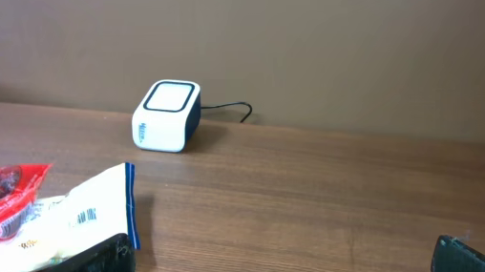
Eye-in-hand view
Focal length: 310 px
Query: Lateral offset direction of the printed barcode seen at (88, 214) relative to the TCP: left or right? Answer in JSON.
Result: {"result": "left"}
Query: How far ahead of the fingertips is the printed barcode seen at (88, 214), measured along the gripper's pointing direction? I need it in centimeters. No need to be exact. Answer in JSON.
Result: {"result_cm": 17}
